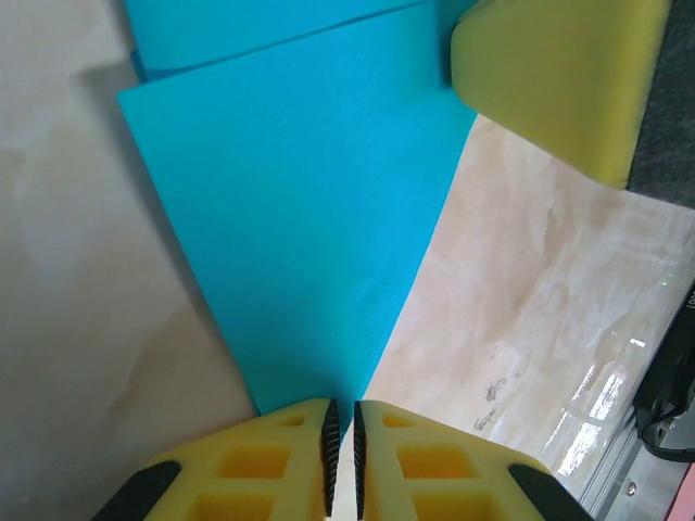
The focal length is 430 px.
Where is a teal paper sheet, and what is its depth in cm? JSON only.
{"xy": [300, 156], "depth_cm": 7.4}
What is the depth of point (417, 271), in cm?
10.2
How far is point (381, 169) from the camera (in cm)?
8.7
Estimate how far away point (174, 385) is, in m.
0.070
